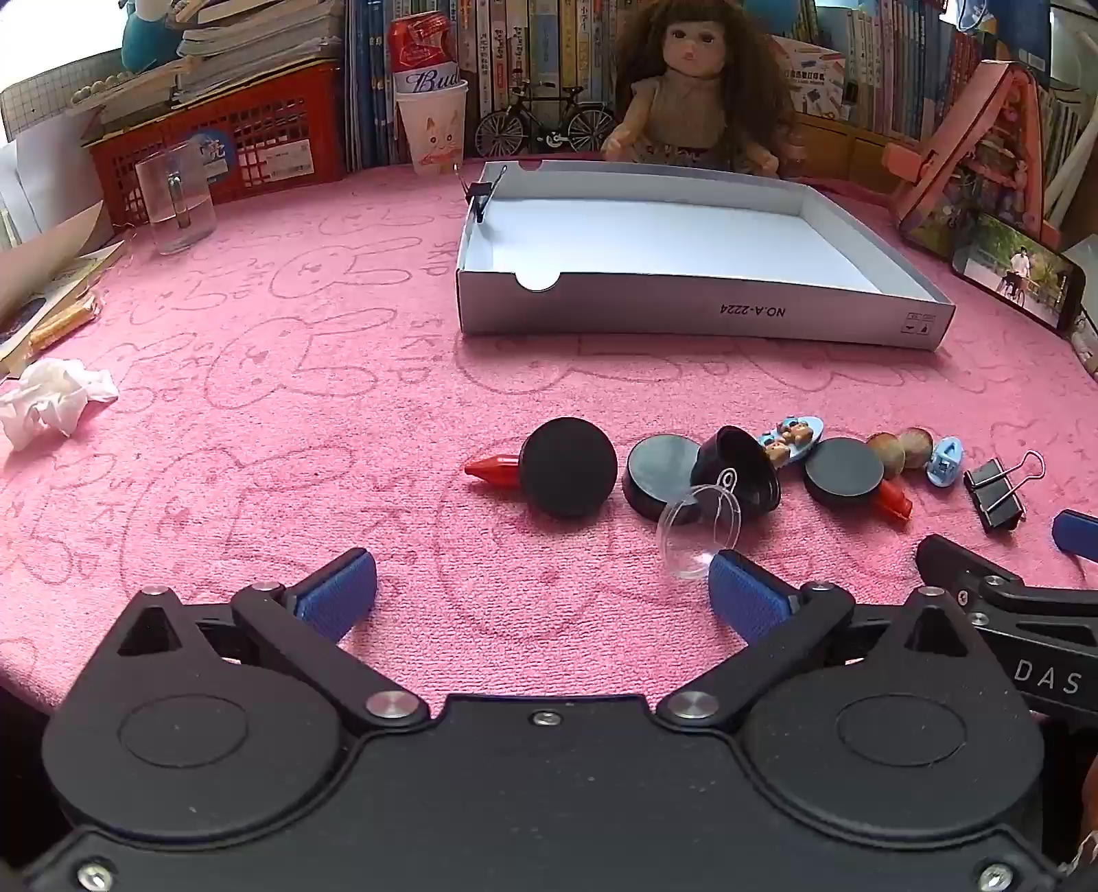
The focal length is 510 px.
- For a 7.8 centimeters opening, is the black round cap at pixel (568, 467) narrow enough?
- yep
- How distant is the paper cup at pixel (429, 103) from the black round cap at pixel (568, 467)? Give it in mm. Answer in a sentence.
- In the real scene, the black round cap at pixel (568, 467) and the paper cup at pixel (429, 103) are separated by 443 millimeters, point to point.
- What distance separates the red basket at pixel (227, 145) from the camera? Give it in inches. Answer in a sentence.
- From the lens, the red basket at pixel (227, 145) is about 18.0 inches away.
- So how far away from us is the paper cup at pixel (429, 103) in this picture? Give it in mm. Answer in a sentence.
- The paper cup at pixel (429, 103) appears at a camera distance of 426 millimeters.
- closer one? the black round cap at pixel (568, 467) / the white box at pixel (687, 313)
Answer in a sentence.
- Of the two, the black round cap at pixel (568, 467) and the white box at pixel (687, 313), the one nearest the camera is the black round cap.
